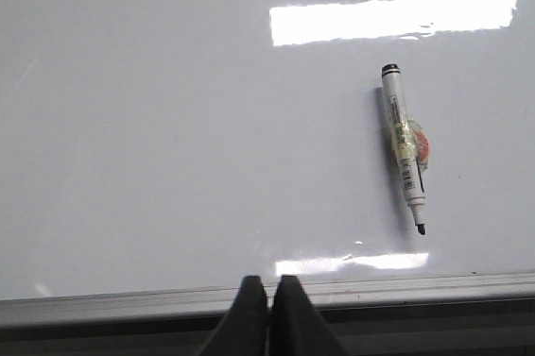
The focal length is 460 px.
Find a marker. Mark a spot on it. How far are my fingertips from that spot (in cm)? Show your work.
Where the fingertips would meet: at (268, 308), depth ≈ 11.6 cm
Marker: at (405, 139), depth ≈ 35.5 cm
Forward = object depth - fingertip depth = 35.5 - 11.6 = 23.9 cm
Right of the fingertips ≈ 10.3 cm
Down from the fingertips ≈ -6.1 cm
Distance = √(forward² + right² + down²) = √(23.9² + 10.3² + (-6.1)²) = 26.7 cm
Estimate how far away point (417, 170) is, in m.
0.35
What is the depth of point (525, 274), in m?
0.35
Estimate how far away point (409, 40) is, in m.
0.41
